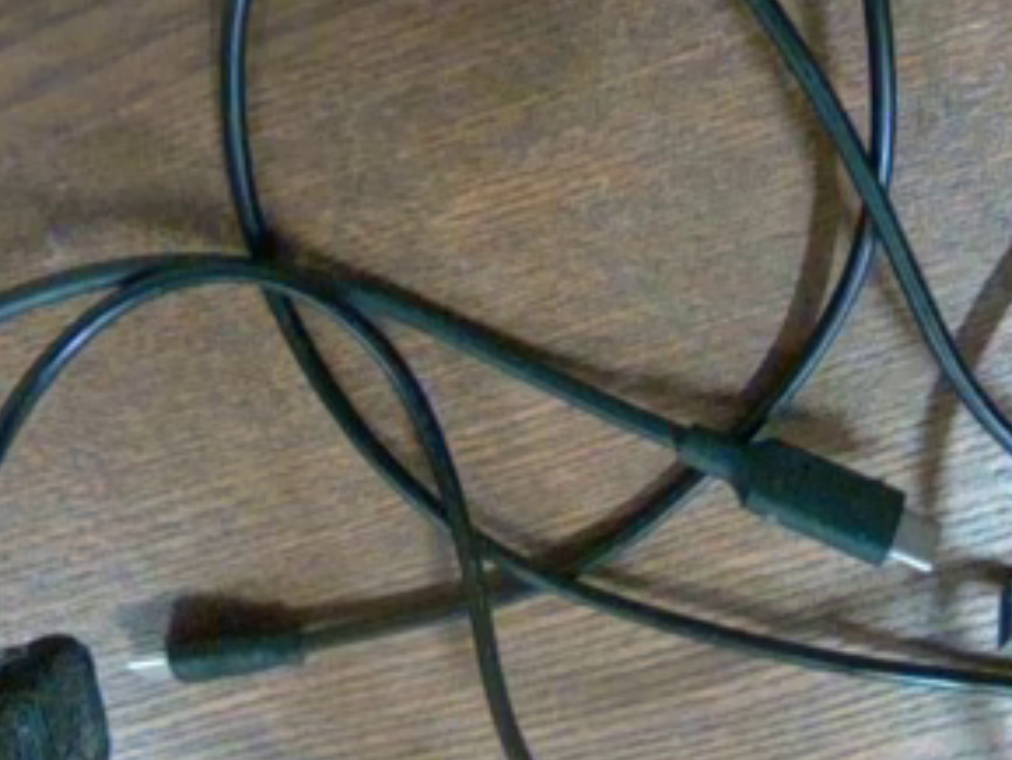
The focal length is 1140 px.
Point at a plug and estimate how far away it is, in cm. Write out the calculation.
Position in the image: (828, 502)
Endpoints: (681, 440), (933, 546)
Apparent size = sqrt((933 - 681)^2 + (546 - 440)^2) = 273 px
True size ≈ 4.5 cm
Distance = focal length * true size / apparent size = 1140 * 4.5 / 273 = 18.8 cm
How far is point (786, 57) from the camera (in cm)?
16.1
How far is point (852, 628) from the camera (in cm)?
19.1
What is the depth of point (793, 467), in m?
0.175
